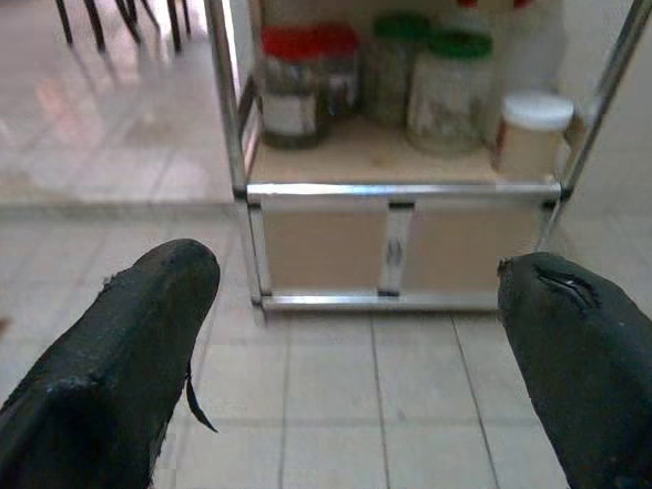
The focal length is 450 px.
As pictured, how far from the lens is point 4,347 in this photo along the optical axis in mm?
951

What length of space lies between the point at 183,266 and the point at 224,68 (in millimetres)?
616

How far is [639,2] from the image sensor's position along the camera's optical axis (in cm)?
59.0

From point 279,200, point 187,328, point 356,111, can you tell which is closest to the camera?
point 187,328

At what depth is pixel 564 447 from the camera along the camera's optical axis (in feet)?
0.25

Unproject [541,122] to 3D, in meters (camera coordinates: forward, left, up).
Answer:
(0.730, -0.352, 0.199)

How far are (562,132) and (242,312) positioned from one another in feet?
2.42

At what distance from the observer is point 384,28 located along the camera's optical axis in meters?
0.86

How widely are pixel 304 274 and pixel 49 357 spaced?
2.782 feet

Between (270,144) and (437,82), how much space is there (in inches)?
13.01

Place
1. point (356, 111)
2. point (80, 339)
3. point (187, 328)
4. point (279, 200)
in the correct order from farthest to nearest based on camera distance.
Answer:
point (356, 111)
point (279, 200)
point (187, 328)
point (80, 339)

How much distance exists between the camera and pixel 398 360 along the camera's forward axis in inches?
36.96

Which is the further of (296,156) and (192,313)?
(296,156)

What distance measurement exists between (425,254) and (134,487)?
0.84 metres

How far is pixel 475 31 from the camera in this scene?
2.674ft

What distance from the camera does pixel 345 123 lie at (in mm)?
946

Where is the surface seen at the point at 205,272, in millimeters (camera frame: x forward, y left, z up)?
(95, 25, -6)

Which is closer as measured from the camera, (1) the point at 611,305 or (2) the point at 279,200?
(1) the point at 611,305

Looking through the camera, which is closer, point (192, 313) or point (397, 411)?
point (192, 313)

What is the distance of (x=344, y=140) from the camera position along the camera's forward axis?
89.9 cm

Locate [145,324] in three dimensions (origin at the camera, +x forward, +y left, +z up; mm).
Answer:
(68, 27, -12)

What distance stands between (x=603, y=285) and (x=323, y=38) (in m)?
0.84

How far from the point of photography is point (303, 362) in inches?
36.83
